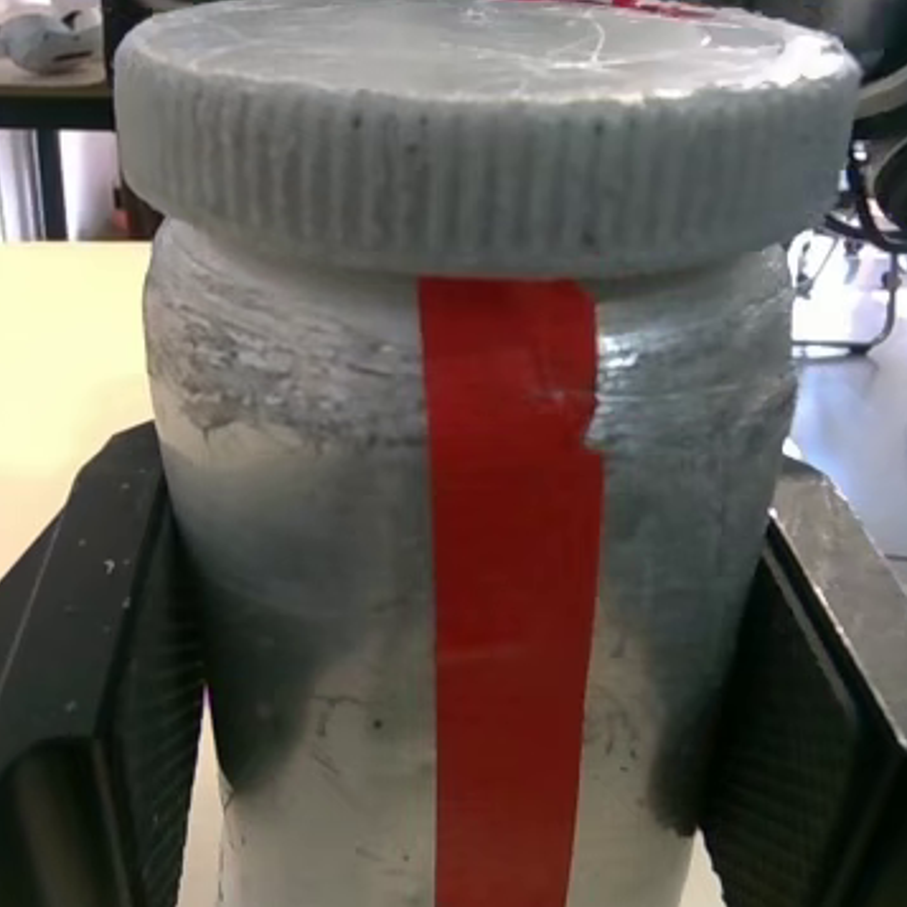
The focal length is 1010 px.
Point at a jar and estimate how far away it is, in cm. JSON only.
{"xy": [471, 290], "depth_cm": 5.7}
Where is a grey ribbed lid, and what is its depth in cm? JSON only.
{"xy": [443, 133], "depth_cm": 5.4}
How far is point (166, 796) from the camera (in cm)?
7.3
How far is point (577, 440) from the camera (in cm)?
5.9
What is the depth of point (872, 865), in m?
0.060
